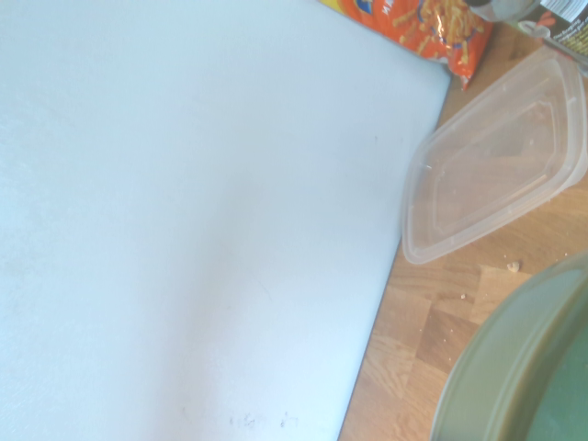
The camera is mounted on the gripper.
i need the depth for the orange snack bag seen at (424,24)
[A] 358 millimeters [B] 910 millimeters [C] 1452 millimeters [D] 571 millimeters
[D]
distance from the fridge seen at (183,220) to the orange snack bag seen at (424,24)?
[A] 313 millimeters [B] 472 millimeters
[A]
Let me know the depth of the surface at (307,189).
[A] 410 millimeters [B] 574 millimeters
[B]
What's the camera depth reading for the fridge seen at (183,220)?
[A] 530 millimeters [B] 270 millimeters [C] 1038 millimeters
[A]
